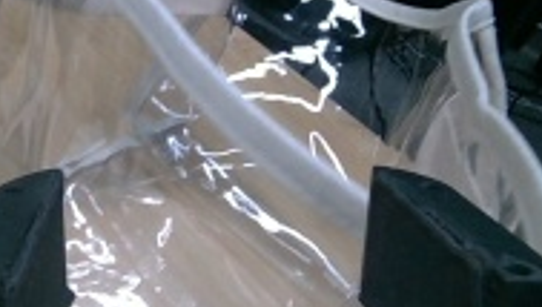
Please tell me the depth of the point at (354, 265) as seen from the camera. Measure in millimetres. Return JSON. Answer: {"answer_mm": 398}
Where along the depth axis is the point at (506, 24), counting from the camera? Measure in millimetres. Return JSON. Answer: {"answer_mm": 1855}
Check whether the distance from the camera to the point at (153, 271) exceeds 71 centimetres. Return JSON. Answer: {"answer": false}
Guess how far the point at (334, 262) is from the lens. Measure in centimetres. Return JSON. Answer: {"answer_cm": 39.4}
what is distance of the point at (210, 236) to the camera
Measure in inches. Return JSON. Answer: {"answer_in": 14.9}
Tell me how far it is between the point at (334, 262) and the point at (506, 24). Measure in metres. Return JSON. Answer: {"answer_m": 1.632}
